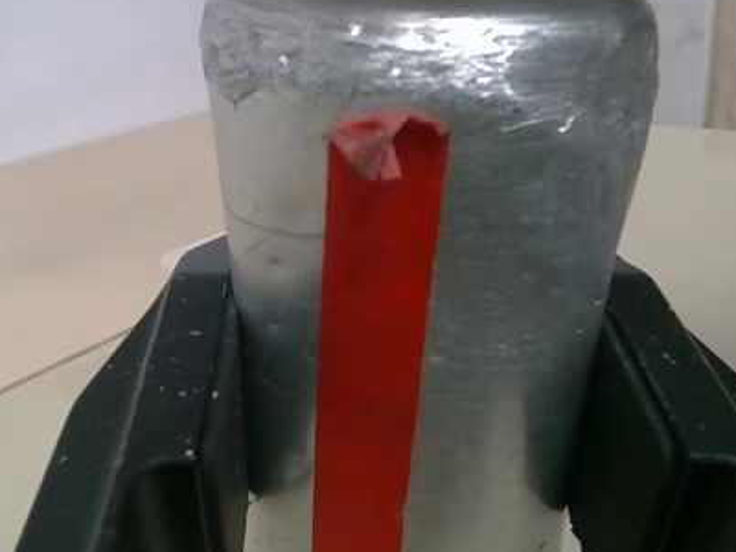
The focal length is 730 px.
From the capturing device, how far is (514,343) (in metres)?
0.066

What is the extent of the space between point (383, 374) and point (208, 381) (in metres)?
0.015

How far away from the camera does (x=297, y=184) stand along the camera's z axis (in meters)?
0.063

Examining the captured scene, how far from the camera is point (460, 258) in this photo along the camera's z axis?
62mm

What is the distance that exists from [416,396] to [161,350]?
2.4 centimetres

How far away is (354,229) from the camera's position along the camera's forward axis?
59 mm

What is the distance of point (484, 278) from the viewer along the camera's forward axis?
6.3cm

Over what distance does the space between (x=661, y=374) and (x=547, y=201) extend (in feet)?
0.067

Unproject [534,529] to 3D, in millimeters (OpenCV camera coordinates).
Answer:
(18, 27, 81)

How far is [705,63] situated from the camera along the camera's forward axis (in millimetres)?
970

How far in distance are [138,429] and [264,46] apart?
0.034m

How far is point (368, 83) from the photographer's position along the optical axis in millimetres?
58

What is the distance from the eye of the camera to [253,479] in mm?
81

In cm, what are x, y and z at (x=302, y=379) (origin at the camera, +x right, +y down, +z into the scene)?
(-0.6, 1.0, 7.1)

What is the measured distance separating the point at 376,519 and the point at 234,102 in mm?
42

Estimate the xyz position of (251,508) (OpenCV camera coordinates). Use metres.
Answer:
(-0.013, 0.026, 0.083)

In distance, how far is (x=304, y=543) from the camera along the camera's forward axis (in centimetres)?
8.0
